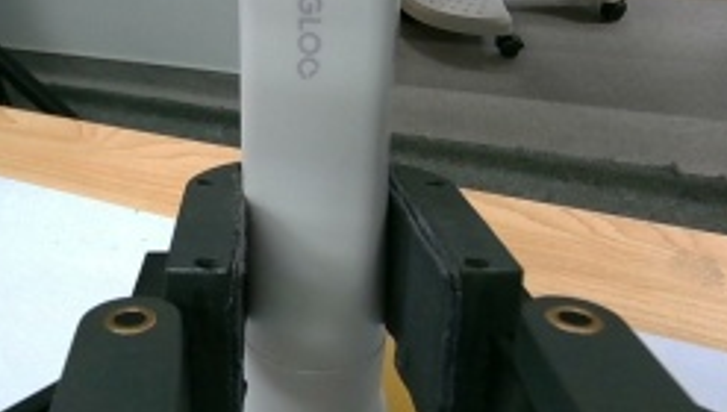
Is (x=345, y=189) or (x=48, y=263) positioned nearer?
(x=345, y=189)

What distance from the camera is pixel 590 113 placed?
155.5cm

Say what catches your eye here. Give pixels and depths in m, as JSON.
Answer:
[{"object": "upright white plastic tube", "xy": [319, 145], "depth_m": 0.084}]

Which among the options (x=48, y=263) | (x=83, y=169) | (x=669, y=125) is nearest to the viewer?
(x=48, y=263)

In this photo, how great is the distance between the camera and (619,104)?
5.174 ft

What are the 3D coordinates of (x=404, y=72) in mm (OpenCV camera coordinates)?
(104, -356, 1724)

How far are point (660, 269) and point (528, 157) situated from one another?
1113mm

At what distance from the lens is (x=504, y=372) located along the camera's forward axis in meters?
0.076

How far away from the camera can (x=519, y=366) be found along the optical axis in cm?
7.3

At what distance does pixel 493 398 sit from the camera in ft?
0.260

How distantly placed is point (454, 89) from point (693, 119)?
516 millimetres

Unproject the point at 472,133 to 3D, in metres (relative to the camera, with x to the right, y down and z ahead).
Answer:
(0.241, -0.165, 1.506)

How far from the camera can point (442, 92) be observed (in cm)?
164.3

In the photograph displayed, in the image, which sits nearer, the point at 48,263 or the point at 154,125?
the point at 48,263

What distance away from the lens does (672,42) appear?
177.4 centimetres

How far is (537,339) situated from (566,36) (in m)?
1.889

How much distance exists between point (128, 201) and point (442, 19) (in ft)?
4.757

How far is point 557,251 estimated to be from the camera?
36.5 cm
